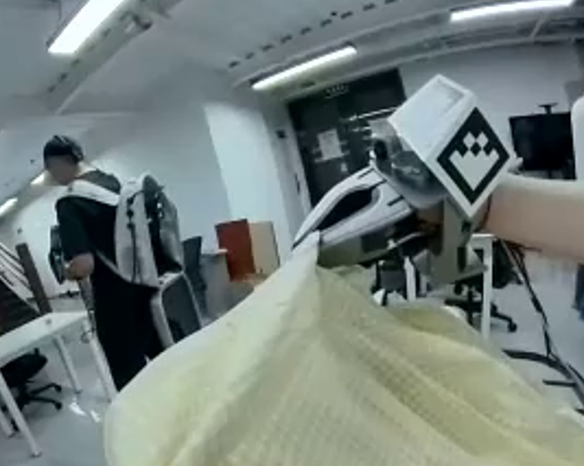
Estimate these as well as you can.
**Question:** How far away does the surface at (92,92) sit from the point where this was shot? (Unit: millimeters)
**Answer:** 3363 mm

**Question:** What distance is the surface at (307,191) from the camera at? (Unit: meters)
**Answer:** 6.280 m

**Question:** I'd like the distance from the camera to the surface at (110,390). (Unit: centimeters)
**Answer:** 198.5 cm

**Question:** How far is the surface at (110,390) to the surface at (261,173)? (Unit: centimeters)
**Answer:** 350.7 cm

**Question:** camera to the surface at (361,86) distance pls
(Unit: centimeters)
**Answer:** 570.7 cm

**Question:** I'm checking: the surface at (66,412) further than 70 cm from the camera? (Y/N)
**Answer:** Y

